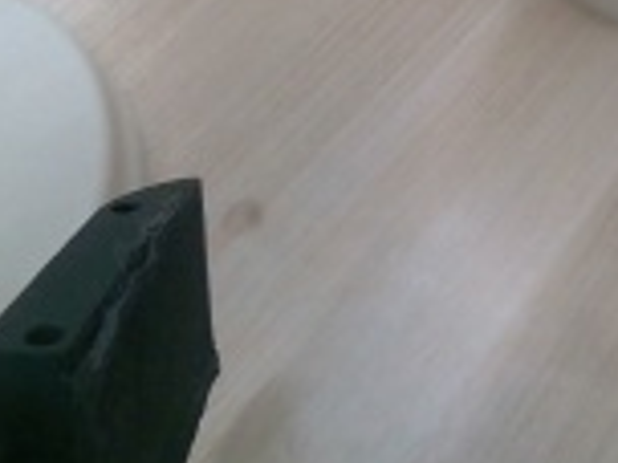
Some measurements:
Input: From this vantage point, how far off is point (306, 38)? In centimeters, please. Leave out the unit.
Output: 15.7
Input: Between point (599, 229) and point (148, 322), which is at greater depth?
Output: point (599, 229)
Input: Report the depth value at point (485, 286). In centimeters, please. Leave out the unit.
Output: 13.0
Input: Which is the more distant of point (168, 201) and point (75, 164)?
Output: point (75, 164)
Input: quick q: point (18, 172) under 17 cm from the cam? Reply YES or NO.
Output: YES
